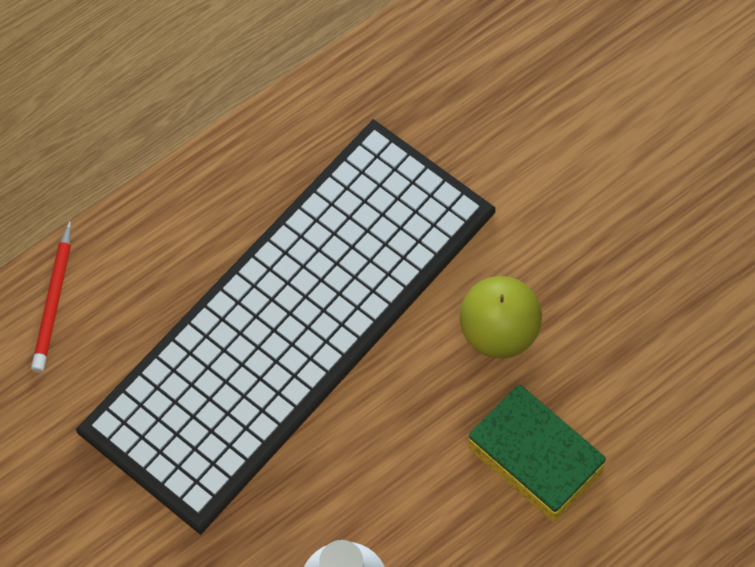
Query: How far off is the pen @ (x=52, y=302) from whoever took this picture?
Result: ~1.73 m
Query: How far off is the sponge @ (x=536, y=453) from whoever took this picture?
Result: ~1.64 m
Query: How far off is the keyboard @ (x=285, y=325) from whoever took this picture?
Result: ~1.70 m
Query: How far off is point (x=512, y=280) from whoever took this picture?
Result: ~1.68 m
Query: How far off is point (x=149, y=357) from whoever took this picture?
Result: ~1.70 m
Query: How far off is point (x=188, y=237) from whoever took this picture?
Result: ~1.76 m
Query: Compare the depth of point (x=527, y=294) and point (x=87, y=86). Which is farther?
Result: point (x=87, y=86)
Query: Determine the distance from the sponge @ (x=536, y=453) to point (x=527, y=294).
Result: ~0.12 m
